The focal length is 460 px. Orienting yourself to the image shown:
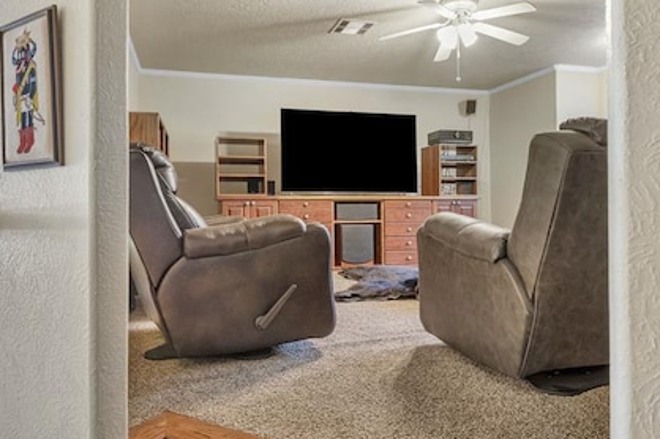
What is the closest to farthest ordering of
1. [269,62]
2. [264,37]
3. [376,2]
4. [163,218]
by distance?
1. [163,218]
2. [376,2]
3. [264,37]
4. [269,62]

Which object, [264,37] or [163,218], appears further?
[264,37]

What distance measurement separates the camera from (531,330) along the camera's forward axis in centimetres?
167

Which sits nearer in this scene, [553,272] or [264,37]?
[553,272]

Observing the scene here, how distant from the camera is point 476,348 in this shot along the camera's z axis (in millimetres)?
1968

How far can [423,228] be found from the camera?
89.9 inches

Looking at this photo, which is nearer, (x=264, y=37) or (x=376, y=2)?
(x=376, y=2)

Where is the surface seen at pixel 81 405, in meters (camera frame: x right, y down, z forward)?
(-0.63, 0.47, 1.18)

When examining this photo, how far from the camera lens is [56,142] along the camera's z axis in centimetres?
116

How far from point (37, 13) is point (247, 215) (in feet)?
12.6

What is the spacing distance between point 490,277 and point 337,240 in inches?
138

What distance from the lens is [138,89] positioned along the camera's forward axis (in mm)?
4849

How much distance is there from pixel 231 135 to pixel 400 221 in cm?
222

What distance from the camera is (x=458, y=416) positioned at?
5.10 ft

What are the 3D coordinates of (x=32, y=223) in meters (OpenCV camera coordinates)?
(-0.82, 0.01, 1.24)

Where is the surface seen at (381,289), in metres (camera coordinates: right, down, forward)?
(0.38, 0.53, 3.58)

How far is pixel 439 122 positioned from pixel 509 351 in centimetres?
476

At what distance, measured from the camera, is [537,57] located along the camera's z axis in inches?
190

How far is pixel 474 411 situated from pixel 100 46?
1.57 metres

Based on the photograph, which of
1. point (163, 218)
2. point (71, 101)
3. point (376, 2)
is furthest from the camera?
point (376, 2)

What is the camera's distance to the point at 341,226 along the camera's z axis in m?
5.28

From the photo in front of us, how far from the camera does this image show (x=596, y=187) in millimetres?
1594

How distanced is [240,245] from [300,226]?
0.91 ft
